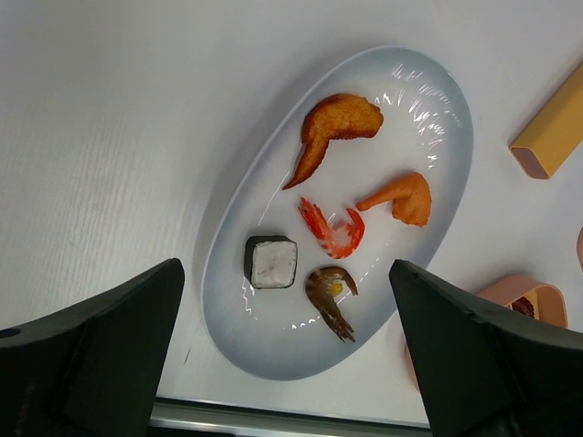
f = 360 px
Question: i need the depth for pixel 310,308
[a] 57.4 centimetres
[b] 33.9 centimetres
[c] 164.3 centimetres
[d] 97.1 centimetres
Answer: [b]

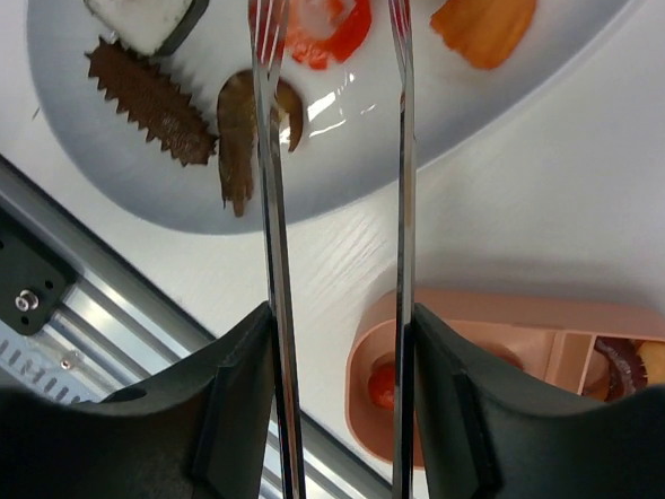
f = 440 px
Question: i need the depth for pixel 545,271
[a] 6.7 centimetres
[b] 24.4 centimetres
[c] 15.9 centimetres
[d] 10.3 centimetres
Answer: [b]

